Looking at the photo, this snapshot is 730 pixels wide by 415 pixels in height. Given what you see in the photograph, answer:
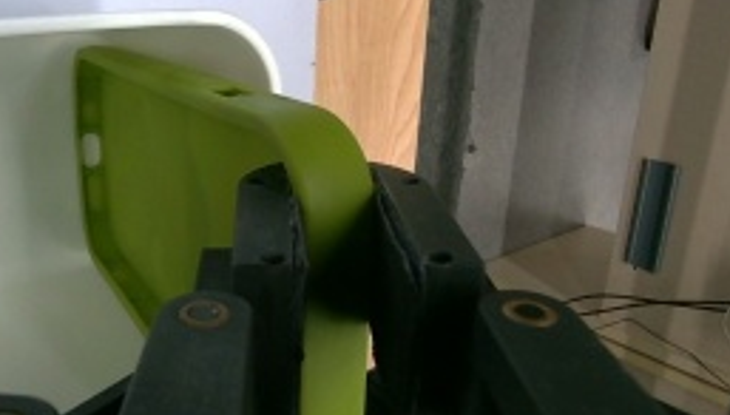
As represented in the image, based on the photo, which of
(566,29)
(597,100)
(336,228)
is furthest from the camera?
(597,100)

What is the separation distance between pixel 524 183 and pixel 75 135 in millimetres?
1552

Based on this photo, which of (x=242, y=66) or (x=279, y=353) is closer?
(x=279, y=353)

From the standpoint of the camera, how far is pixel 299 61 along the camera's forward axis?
10.56 inches

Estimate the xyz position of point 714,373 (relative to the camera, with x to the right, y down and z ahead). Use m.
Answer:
(0.615, 0.295, 1.219)

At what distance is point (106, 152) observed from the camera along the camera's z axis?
20.3 centimetres

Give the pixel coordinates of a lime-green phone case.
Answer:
(200, 171)

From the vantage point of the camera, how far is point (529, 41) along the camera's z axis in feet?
5.012

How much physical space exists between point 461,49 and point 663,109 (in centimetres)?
40.1

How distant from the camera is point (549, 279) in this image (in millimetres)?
1541

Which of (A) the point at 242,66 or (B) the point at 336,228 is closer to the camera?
(B) the point at 336,228

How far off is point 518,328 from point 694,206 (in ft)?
4.159

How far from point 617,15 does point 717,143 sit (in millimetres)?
752

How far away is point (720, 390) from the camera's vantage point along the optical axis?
48.02 inches

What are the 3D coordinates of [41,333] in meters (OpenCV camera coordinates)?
(-0.113, 0.045, 0.204)

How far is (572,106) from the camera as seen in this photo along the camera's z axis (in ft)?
5.716

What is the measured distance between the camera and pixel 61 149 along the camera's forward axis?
202 mm

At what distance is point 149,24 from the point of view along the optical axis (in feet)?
0.398
